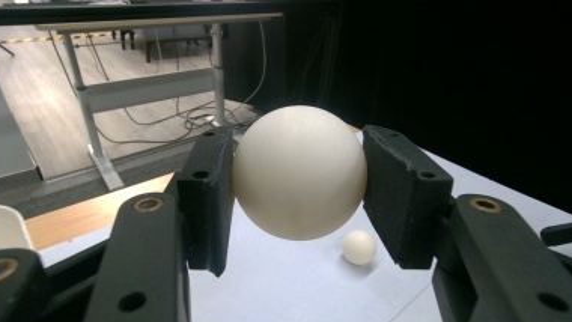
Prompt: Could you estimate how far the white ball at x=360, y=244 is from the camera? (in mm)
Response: 367

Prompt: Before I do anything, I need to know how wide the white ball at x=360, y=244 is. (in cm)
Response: 3.5

